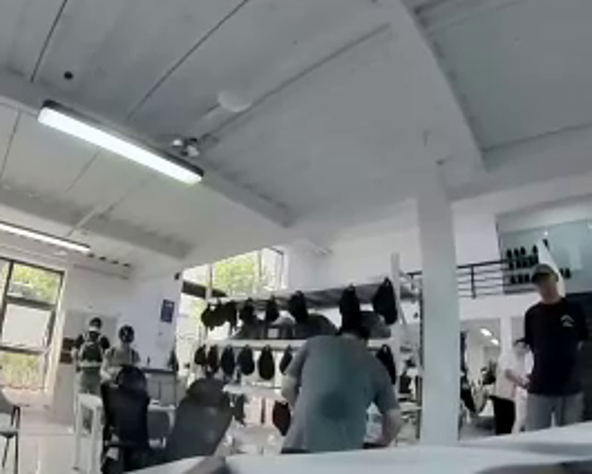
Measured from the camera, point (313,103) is 7.3 ft away.
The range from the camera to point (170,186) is 10.2 ft.
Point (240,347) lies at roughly 9.1 ft from the camera.
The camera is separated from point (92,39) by 5.2 ft.
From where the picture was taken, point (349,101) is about 7.2 ft away.
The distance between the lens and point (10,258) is 11.9 ft.
